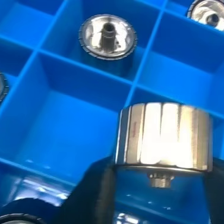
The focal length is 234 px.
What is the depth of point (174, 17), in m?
0.15
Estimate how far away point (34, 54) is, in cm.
12.2
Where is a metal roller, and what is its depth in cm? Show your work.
Location: (163, 138)
Opposite edges: (116, 145), (211, 145)
Size in the image = 211 - 116 = 95 px
Real size ≈ 3.8 cm
Depth = focal length · real size / size in the image = 234 · 3.8 / 95 = 9.4 cm
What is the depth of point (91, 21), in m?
0.15
